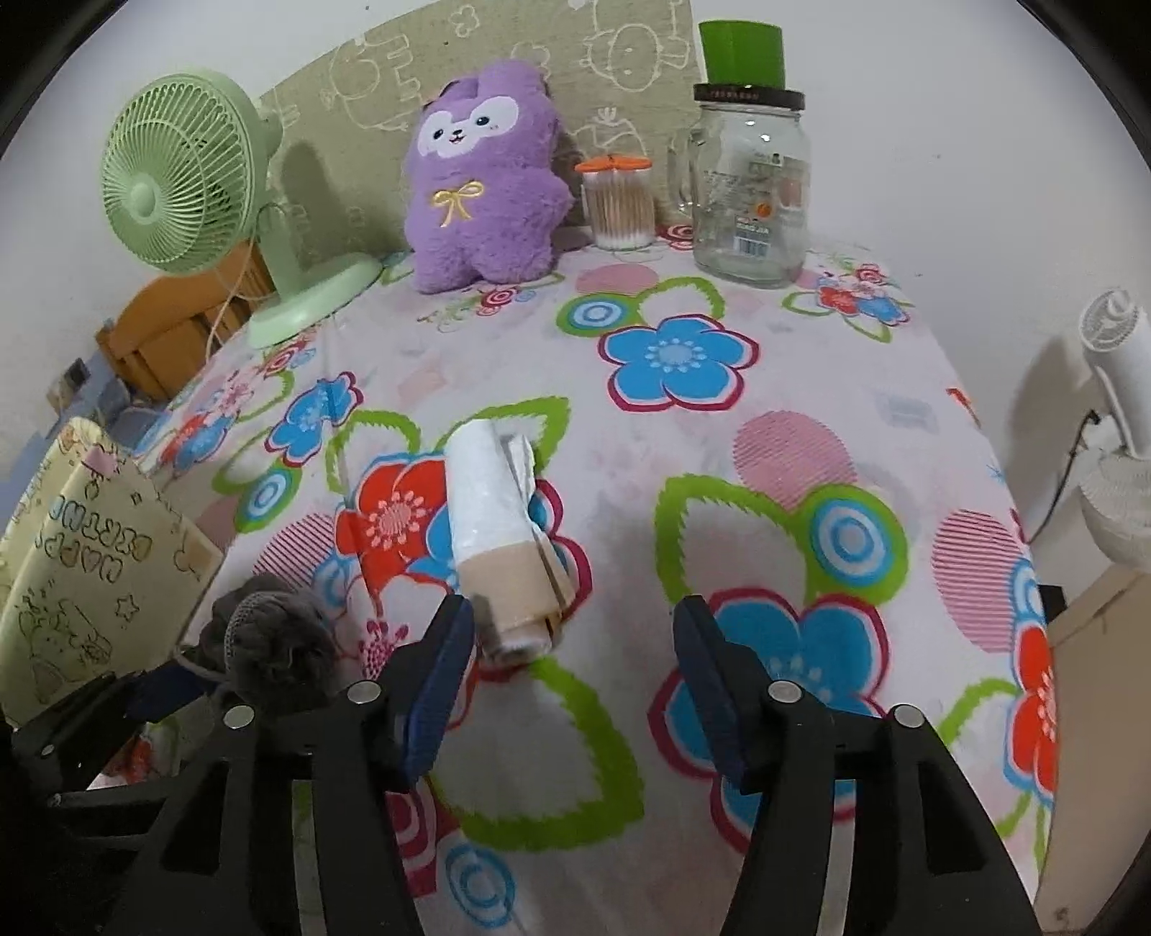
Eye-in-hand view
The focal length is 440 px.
**Is the sign of range_to(the purple plush toy) minus range_to(the cardboard core) positive or negative?**
positive

**In a depth image where larger numbers mean farther from the camera, which would have the larger value, the purple plush toy or the cardboard core?**
the purple plush toy

